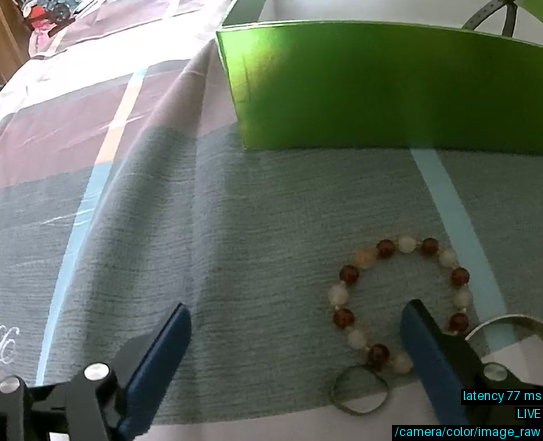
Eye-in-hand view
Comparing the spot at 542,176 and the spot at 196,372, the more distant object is the spot at 542,176.
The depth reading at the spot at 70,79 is 295 mm.
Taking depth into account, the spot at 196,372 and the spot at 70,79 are 339 mm apart.
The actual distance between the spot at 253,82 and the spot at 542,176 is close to 171 mm.
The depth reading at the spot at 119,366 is 78 mm.
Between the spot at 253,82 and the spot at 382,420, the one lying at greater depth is the spot at 253,82.
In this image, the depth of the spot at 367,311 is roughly 123 mm.
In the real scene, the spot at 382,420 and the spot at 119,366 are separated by 88 mm, point to point.
